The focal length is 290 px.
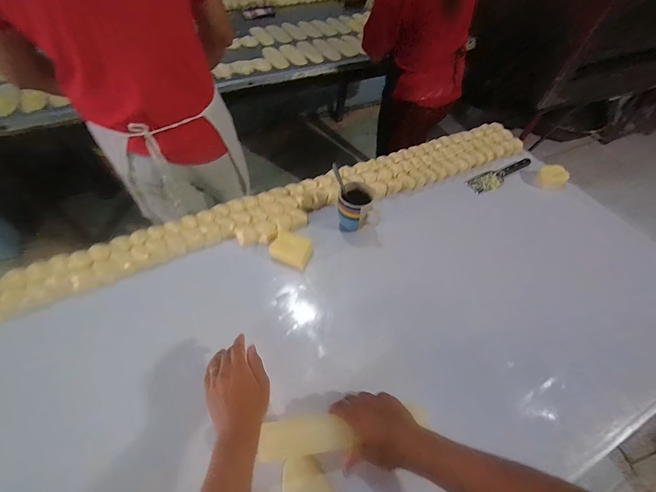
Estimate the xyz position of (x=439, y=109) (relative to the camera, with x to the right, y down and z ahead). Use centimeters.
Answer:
(46.2, -56.3, 120.6)

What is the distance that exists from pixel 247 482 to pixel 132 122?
79.6 cm

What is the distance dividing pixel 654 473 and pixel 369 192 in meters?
1.594

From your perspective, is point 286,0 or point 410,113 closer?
point 410,113

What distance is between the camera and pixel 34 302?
581 mm

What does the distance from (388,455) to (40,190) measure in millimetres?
2012

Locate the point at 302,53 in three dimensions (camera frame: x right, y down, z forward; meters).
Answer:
(-0.113, -0.852, 1.292)

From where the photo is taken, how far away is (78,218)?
65.59 inches

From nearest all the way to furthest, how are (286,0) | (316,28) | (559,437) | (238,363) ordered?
(238,363)
(559,437)
(316,28)
(286,0)

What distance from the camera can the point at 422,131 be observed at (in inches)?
52.21

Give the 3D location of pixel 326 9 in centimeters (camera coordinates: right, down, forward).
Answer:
(-1.1, -135.3, 167.3)

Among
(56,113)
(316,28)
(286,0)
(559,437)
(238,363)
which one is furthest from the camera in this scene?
(286,0)

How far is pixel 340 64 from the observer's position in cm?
126.4

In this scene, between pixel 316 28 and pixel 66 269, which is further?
pixel 316 28

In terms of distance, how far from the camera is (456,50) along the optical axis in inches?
45.78

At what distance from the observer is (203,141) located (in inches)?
34.05

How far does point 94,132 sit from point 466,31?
4.277 feet

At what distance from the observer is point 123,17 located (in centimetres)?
59.5

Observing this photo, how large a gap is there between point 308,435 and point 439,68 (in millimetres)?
1283

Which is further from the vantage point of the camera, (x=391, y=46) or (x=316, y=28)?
(x=316, y=28)

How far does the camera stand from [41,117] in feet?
3.284

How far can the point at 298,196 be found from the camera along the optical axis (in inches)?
29.94

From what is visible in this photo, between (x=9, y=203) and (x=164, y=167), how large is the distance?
1.320 m
